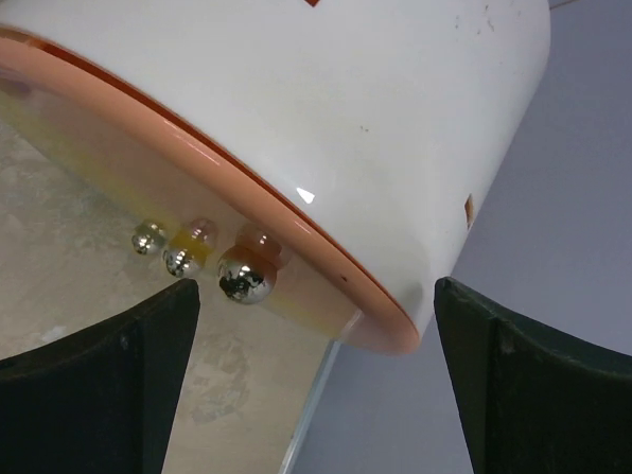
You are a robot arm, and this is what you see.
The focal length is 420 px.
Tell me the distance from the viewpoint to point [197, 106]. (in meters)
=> 0.105 meters.
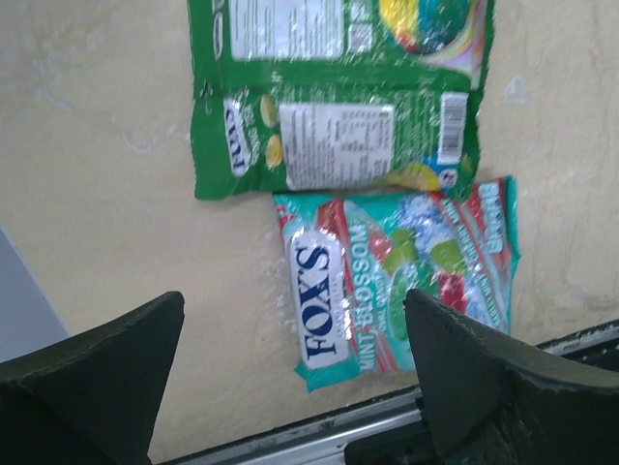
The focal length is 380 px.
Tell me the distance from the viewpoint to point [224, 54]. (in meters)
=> 0.194 meters.
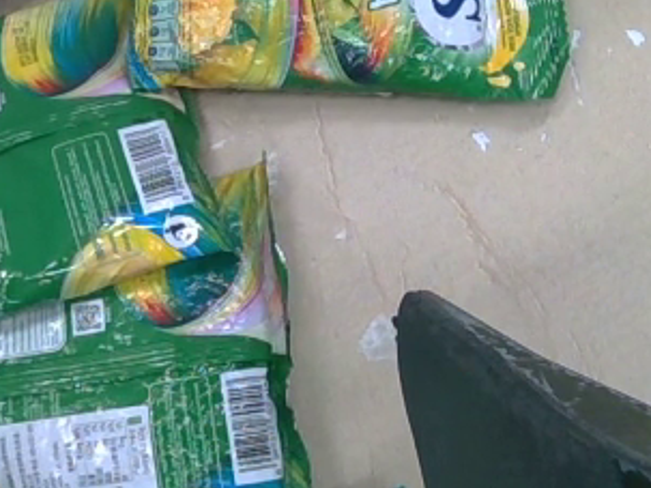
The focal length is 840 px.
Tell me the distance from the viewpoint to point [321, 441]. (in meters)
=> 0.311 meters.
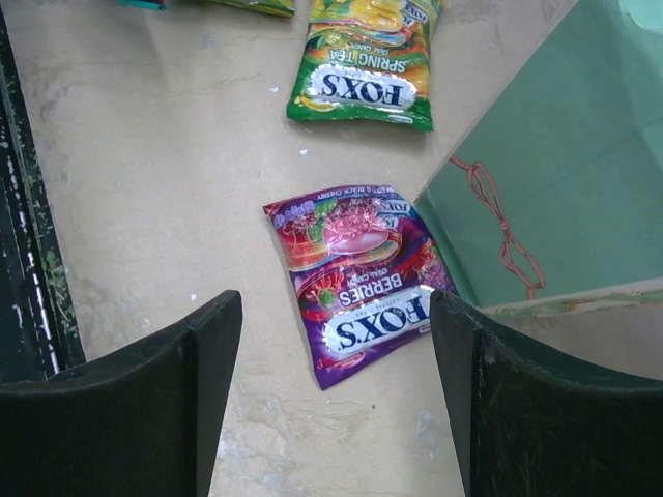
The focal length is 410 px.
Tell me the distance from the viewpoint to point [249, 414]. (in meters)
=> 0.330 meters.
